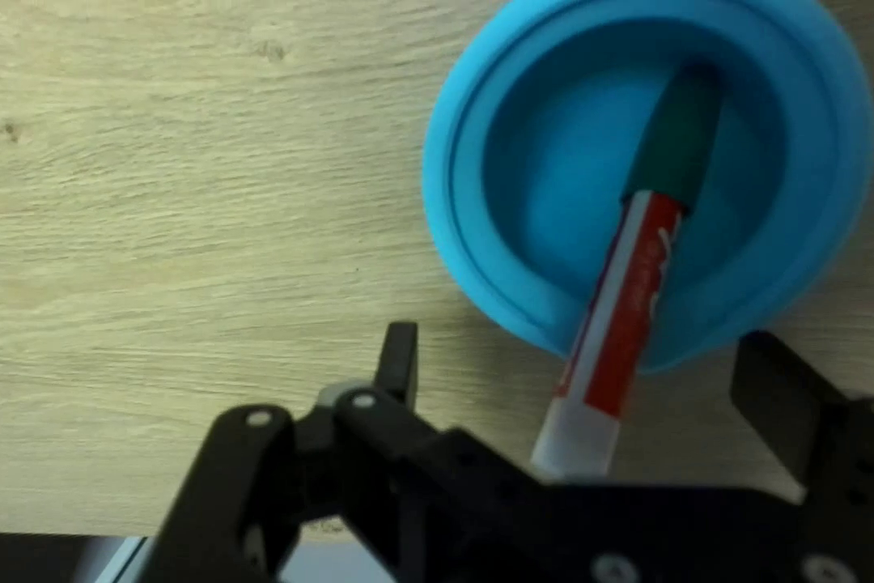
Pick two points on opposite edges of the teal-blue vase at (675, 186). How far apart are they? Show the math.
Physical span: about 10.4 cm
Edge pixels: (422, 186), (867, 186)
Span in pixels = 867 - 422 = 445 px
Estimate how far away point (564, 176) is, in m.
0.21
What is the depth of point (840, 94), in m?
0.13
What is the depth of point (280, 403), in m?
0.30
